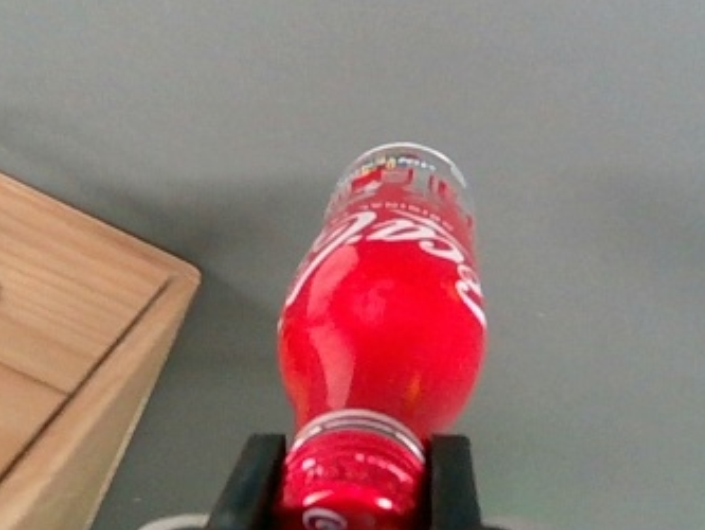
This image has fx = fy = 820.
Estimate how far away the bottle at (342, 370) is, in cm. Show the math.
Physical size ~ 4.4 cm
Edge pixels: (277, 351), (462, 405)
Apparent size = sqrt((462 - 277)**2 + (405 - 351)**2) = 193 px
Depth = focal length * physical size / apparent size = 820 * 4.4 / 193 = 18.7 cm
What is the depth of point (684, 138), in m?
0.489
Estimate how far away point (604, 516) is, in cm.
57.9
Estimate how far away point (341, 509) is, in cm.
12.6
